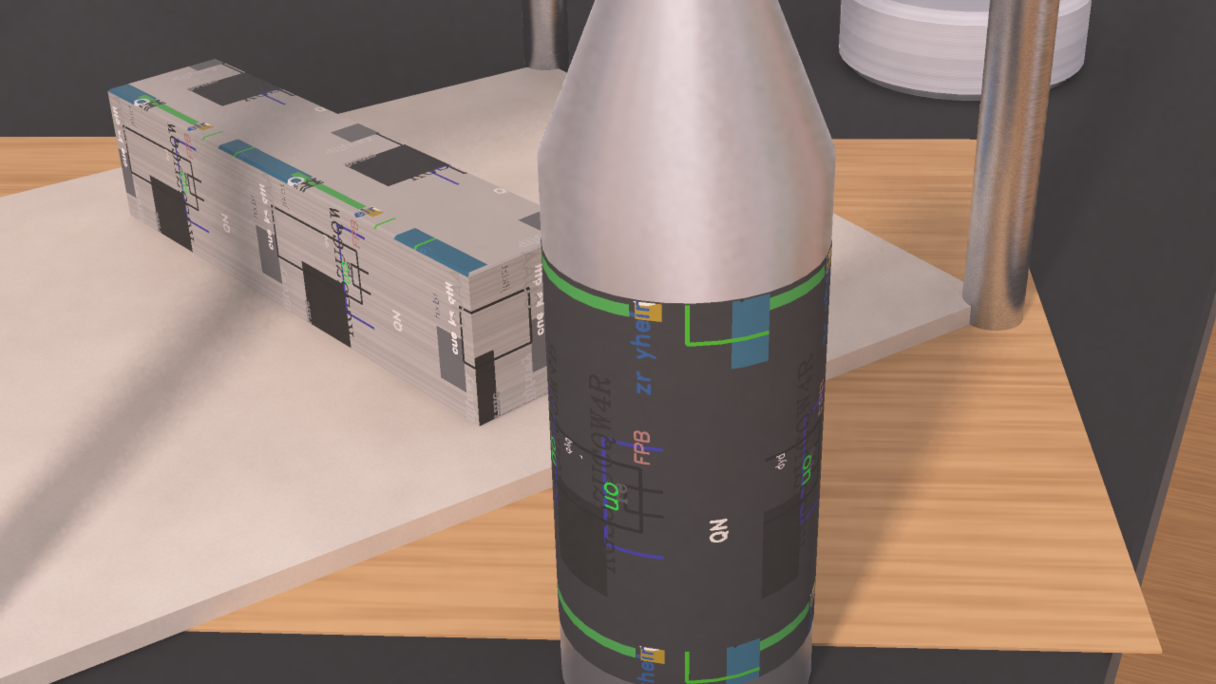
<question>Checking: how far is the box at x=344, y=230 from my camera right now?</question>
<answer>around 437 mm</answer>
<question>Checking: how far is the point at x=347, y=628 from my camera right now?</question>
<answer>around 363 mm</answer>
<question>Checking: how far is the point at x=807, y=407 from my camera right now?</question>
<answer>around 302 mm</answer>
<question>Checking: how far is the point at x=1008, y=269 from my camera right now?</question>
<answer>around 462 mm</answer>
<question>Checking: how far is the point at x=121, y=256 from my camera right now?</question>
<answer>around 513 mm</answer>
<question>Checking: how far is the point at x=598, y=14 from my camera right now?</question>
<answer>around 276 mm</answer>
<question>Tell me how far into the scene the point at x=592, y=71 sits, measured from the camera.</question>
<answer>around 275 mm</answer>
